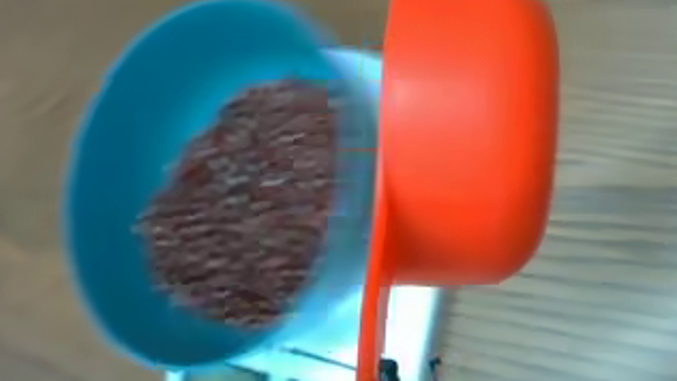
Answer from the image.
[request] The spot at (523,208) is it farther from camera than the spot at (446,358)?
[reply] No.
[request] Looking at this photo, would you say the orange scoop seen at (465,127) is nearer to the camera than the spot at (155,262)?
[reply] Yes.
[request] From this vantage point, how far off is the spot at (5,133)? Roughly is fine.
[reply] Roughly 57 cm from the viewpoint.
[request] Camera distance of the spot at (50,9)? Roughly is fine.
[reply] Roughly 57 cm from the viewpoint.
